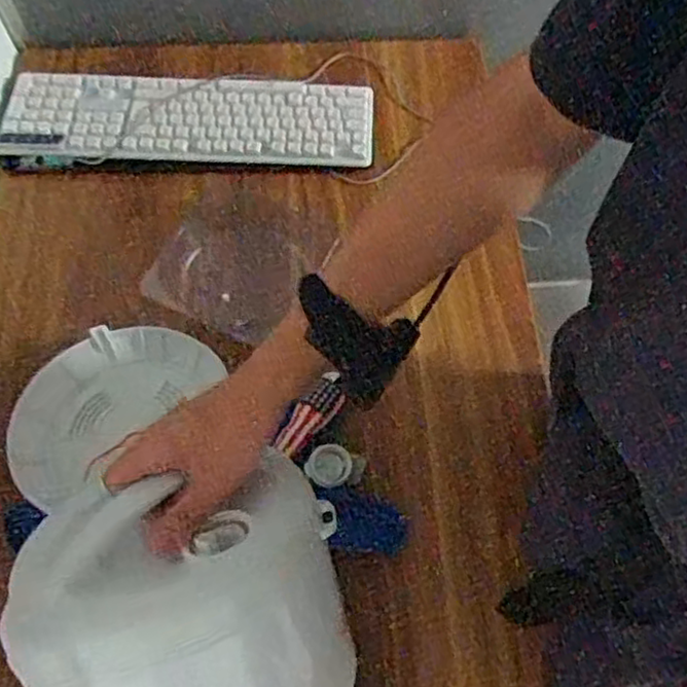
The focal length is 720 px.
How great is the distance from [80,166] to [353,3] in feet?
1.270

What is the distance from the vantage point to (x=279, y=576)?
0.503 m

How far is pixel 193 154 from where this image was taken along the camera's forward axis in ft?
2.879

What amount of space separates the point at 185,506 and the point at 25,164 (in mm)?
590

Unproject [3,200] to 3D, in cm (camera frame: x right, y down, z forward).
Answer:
(-39.4, -16.7, 87.1)

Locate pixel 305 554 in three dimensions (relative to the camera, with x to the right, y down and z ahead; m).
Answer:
(-0.026, 0.152, 0.519)

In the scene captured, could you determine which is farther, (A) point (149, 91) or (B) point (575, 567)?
(A) point (149, 91)

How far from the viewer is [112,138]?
89.2 cm

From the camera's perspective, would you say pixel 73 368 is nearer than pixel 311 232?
Yes

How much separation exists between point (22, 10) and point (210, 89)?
0.275 m

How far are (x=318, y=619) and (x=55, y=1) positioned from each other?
0.852m

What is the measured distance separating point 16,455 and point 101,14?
61.7 cm

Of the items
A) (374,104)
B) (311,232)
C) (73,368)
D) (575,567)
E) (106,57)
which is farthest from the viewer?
(106,57)

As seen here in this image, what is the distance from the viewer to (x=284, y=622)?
1.638ft

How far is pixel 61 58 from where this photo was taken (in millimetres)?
1047

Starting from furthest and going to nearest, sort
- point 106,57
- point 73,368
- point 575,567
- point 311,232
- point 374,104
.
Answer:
point 106,57 > point 374,104 > point 311,232 > point 73,368 > point 575,567

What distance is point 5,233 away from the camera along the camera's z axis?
866 mm

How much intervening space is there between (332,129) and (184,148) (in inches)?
7.03

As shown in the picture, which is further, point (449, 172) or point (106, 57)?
point (106, 57)

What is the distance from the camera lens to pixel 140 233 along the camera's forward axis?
861mm

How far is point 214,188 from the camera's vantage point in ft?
2.843

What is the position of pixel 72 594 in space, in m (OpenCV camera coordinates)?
(-0.160, 0.150, 0.440)

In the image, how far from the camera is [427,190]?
0.897m
